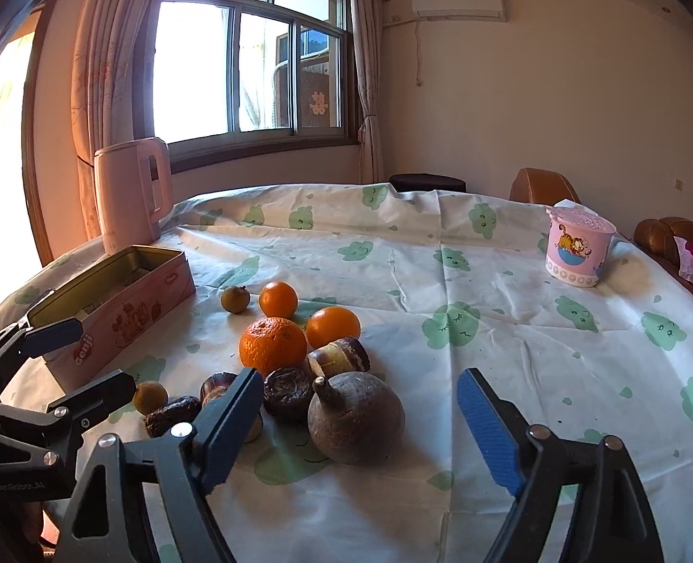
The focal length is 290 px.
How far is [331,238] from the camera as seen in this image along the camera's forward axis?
42.0cm

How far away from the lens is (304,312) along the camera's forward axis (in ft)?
0.841

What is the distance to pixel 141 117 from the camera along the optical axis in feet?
2.861

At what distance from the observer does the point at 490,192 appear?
2.155 m

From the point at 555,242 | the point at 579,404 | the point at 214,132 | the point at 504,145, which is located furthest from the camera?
the point at 504,145

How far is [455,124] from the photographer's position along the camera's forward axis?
81.50 inches

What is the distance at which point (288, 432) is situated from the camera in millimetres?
148

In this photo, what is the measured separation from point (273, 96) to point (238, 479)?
2.037 metres

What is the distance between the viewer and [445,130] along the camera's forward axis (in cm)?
213.8

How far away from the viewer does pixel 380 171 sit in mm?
2378

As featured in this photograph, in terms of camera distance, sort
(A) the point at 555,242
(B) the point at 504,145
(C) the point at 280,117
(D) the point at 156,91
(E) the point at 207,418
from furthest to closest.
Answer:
(B) the point at 504,145 > (C) the point at 280,117 > (D) the point at 156,91 > (A) the point at 555,242 > (E) the point at 207,418

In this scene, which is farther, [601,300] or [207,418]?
[601,300]

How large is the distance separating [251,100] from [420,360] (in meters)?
1.843

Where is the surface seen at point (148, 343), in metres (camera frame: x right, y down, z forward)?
(-0.185, 0.055, 0.217)

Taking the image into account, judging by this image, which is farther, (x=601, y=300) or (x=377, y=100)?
(x=377, y=100)

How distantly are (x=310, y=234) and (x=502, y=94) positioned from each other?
7.710 feet

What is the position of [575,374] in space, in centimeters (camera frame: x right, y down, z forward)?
(17.8, 7.1, 16.3)

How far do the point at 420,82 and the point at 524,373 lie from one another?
266.8 cm

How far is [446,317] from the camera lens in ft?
0.770

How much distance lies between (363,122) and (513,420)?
99.58 inches

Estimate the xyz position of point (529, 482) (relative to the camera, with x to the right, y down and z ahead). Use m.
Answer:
(0.043, 0.047, 0.045)

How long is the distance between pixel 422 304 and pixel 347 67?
2483 millimetres
